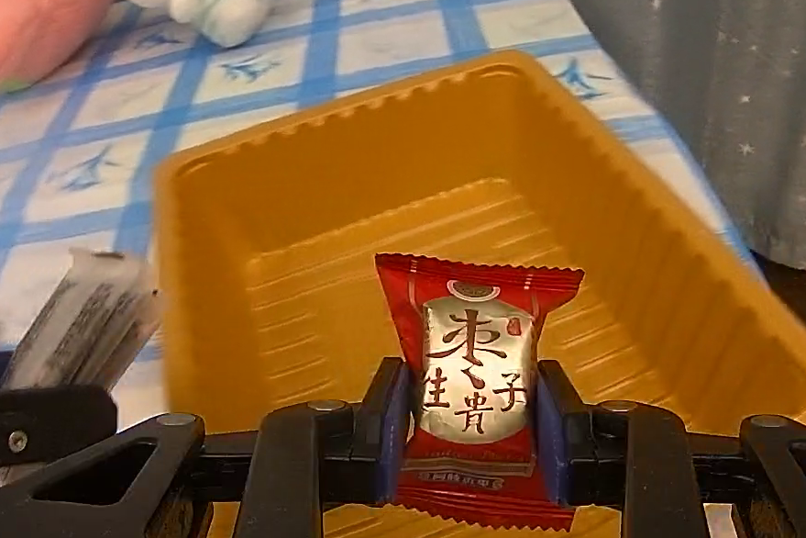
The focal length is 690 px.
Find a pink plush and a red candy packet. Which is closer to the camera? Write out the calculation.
Pink plush: pixel (36, 9), depth ≈ 52.0 cm
Red candy packet: pixel (469, 324), depth ≈ 13.7 cm
Depths: 13.7 < 52.0
Answer: red candy packet
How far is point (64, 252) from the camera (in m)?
0.390
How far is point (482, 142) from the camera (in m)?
0.390
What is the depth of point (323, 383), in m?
0.302
